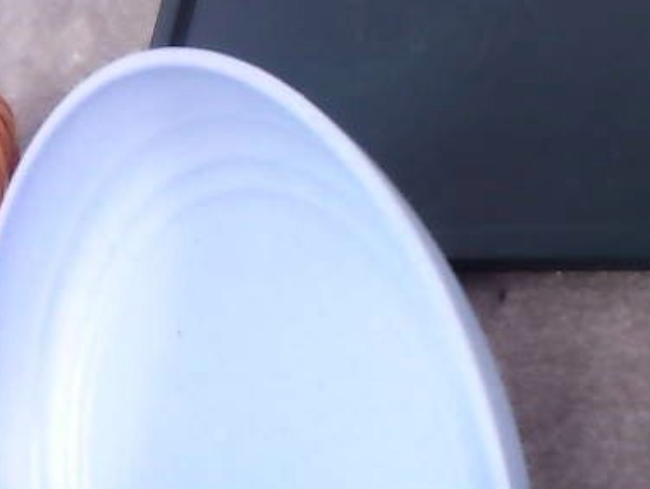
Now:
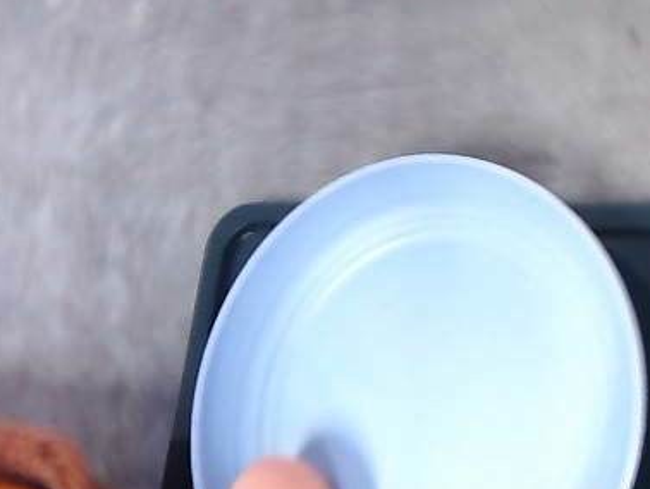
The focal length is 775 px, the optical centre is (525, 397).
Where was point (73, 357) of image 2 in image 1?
[28, 112]
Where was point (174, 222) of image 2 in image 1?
out of view
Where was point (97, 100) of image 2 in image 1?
out of view
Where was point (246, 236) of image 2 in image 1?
out of view
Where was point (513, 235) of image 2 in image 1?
out of view
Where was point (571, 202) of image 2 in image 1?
out of view
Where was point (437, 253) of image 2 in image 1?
out of view
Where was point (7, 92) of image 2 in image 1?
out of view
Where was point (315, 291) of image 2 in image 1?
out of view
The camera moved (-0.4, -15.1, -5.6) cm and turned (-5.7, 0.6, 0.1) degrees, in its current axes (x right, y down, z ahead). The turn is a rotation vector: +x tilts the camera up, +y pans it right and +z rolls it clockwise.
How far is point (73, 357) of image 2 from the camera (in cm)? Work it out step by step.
Match in image 1: (28, 112)
Lens distortion: small
Without the rotation = (28, 112) rotated by (5.7, -0.6, -0.1) degrees = (-6, 19)
Parallax in y = 19 - 357 = -338 px
Pixels from centre = 19 - 397 = -378 px
Depth = (focal length · move down - pixels from centre · move ahead) / parallax = (775 · (-15.1) - (-378) · (-5.6)) / (-338) = (-11702.5 - 2116.8) / (-338) = -13819.3 / (-338) = 40.9 cm
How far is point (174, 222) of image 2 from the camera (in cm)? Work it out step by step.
Match in image 1: out of view, so can't triangulate
Depth ≈ 39.5 cm
